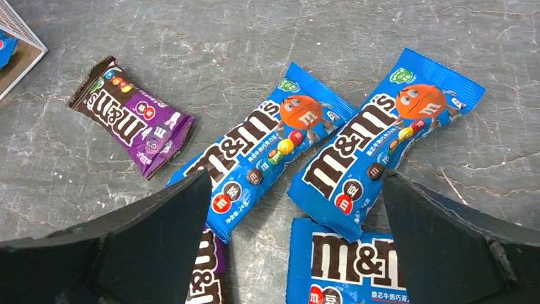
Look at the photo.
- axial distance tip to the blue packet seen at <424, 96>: 7.0 centimeters
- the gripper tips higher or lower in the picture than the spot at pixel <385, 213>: higher
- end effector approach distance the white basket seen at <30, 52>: 19.6 centimeters
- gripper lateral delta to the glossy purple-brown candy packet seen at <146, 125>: left: 12.3 centimeters
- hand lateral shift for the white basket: left: 28.4 centimeters
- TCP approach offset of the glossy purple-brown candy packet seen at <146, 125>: 8.6 centimeters
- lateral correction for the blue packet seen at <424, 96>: right
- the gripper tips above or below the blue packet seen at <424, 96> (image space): below
